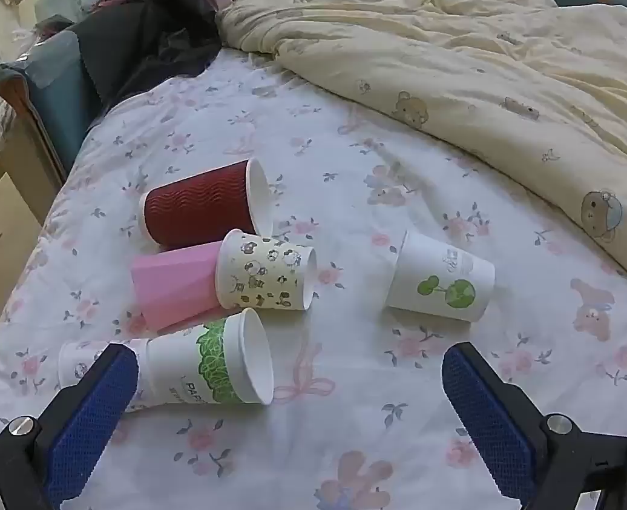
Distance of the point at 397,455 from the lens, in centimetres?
23.3cm, roughly.
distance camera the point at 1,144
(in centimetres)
Roughly 61.7cm.
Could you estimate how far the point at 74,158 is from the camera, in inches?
Roughly 21.1in.
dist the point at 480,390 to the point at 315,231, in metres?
0.317m or so.
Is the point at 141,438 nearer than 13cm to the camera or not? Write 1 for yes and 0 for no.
0
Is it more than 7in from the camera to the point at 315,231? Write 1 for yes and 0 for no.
1
